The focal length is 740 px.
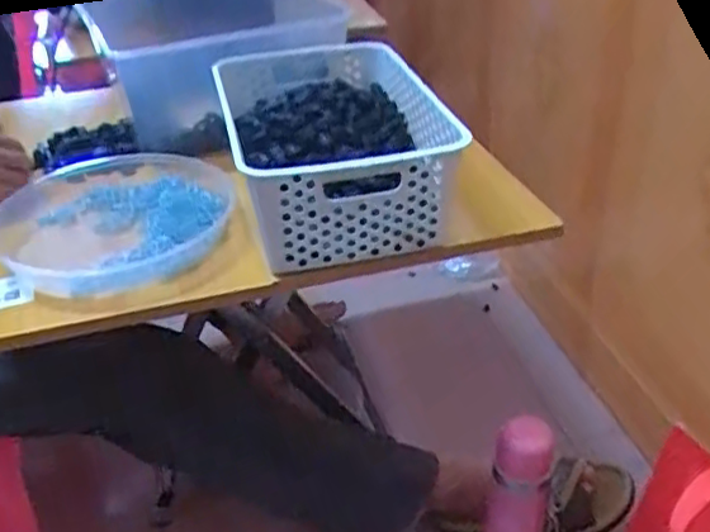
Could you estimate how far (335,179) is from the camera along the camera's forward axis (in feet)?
2.00

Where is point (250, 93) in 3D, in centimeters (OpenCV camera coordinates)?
(-11.2, -18.5, 79.5)

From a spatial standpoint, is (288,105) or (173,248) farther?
(288,105)

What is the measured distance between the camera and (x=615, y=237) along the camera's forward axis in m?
1.08

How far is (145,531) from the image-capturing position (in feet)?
3.12

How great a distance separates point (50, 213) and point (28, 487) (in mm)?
363

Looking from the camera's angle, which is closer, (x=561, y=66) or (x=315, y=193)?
(x=315, y=193)

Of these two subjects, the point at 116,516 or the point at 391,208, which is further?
the point at 116,516

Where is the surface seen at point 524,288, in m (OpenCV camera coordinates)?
(0.312, 0.041, 1.366)

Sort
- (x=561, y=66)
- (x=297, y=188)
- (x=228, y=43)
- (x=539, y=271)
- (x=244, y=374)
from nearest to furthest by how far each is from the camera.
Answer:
(x=297, y=188), (x=228, y=43), (x=244, y=374), (x=561, y=66), (x=539, y=271)

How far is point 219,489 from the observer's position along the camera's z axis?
0.95 metres

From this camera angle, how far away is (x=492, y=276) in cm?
149.5

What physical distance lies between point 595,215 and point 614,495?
0.41 m

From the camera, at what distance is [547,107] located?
1165 millimetres

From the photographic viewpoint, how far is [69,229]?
0.77 m

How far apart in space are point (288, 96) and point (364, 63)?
10.5 cm

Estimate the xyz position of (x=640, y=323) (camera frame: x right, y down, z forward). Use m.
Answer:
(0.418, 0.084, 1.085)

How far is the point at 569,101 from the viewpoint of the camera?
42.30 inches

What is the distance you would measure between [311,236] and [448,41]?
0.82m

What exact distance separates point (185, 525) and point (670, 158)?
0.75 meters

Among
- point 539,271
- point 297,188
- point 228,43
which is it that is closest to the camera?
point 297,188

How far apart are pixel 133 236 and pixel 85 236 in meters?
0.08

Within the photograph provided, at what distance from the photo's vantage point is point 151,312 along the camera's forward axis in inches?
25.38
